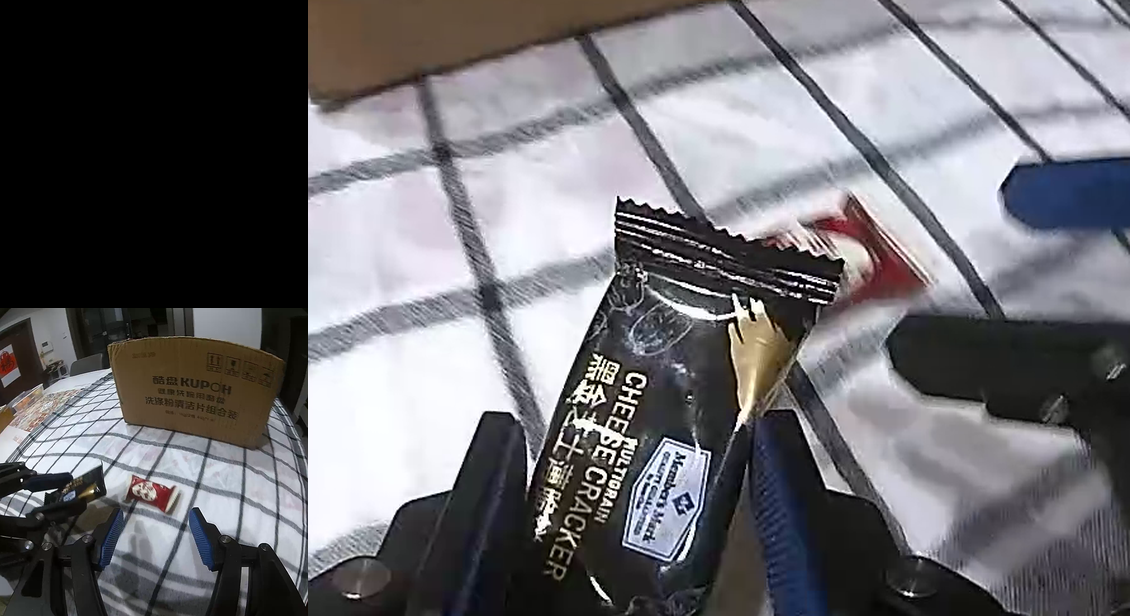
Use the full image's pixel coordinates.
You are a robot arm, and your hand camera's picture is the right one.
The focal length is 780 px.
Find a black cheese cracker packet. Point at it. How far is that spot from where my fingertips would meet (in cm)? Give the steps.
Where the fingertips would meet: pixel (634, 439), depth ≈ 13.1 cm
Black cheese cracker packet: pixel (659, 478), depth ≈ 11.5 cm
Forward = object depth − fingertip depth = 11.5 − 13.1 = -1.6 cm
Right of the fingertips ≈ 0.4 cm
Down from the fingertips ≈ 0.2 cm
Distance = √(forward² + right² + down²) = √((-1.6)² + 0.4² + 0.2²) = 1.7 cm
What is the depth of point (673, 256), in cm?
13.1
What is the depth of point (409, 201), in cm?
21.1
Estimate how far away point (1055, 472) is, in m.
0.163
